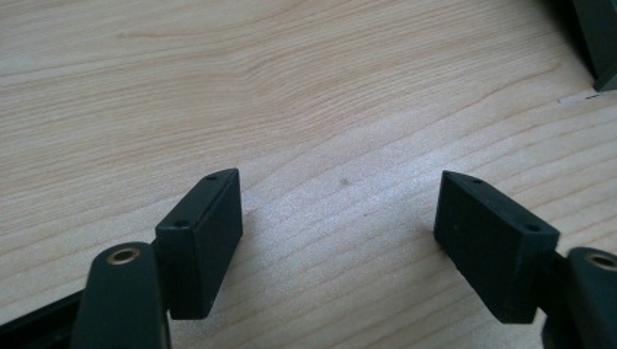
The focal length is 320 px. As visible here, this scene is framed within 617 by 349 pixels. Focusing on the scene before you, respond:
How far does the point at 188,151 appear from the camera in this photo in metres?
0.13

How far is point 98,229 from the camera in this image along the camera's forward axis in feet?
0.36

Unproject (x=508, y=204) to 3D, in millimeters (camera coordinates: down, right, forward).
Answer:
(7, 46, 73)

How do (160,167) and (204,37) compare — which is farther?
(204,37)

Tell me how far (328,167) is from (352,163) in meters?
0.01

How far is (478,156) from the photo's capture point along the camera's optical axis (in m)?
0.13

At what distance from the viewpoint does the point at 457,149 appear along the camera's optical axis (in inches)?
5.06

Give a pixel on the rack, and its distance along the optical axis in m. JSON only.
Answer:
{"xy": [597, 39], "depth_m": 0.144}

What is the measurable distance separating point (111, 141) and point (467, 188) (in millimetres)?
132

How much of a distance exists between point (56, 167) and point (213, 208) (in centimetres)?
9.1

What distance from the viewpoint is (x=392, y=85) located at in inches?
5.68

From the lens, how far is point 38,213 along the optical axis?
0.11m

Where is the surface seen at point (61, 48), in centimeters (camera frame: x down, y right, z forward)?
(-6.2, -12.1, 15.3)

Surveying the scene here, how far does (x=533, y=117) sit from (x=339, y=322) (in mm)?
119

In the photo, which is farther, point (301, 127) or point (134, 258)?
point (301, 127)

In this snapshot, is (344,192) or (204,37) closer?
(344,192)

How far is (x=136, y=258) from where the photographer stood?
6.4 cm

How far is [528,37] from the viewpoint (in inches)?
6.28
